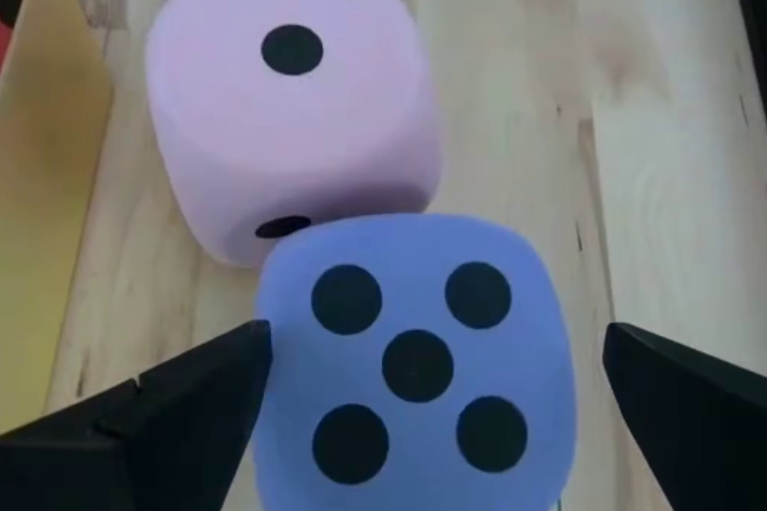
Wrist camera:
Query: Reading this photo right to left, which comes first, the purple die seen at <412, 365> or the pink die seen at <290, 116>?
Result: the purple die
Query: If the purple die seen at <412, 365> and the pink die seen at <290, 116> were packed into a tray keeping their left-to-right order from the photo, which end would the purple die seen at <412, 365> go in, right or left?
Result: right
